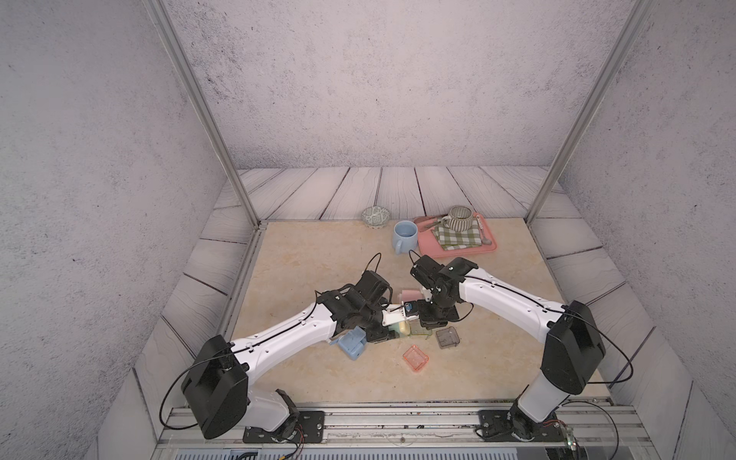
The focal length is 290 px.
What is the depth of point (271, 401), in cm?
58.7
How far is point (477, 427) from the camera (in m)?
0.751
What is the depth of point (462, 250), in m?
1.132
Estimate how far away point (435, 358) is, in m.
0.879
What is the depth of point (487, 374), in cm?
83.5
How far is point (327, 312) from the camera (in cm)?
55.5
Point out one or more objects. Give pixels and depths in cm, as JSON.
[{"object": "red transparent tray", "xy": [413, 355], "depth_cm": 87.0}, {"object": "green checkered cloth", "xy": [448, 239], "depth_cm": 114.7}, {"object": "metal spoon", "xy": [486, 242], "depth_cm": 114.4}]
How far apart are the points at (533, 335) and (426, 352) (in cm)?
42.5
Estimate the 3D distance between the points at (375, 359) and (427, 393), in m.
0.173
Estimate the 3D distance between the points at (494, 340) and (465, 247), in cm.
36.7
